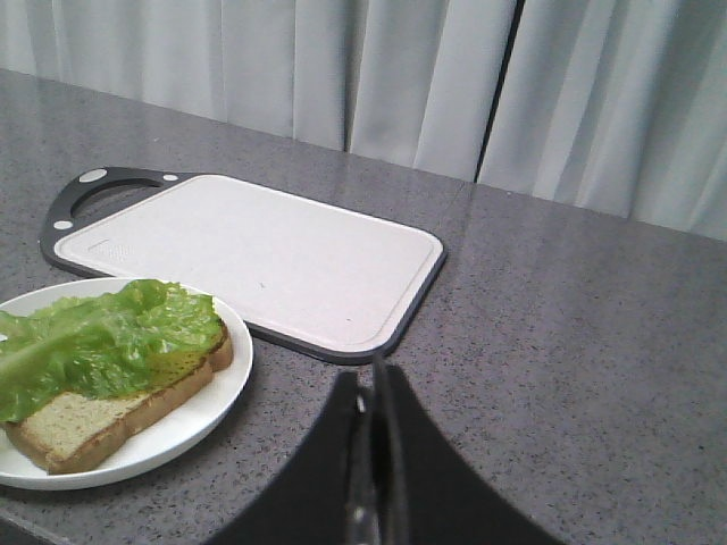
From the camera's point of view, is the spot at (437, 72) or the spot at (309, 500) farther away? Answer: the spot at (437, 72)
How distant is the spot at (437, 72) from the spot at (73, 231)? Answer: approx. 19.1 in
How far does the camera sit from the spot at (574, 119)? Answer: approx. 28.1 in
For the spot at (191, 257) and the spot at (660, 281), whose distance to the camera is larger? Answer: the spot at (660, 281)
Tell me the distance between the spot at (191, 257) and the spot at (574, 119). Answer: approx. 19.9 in
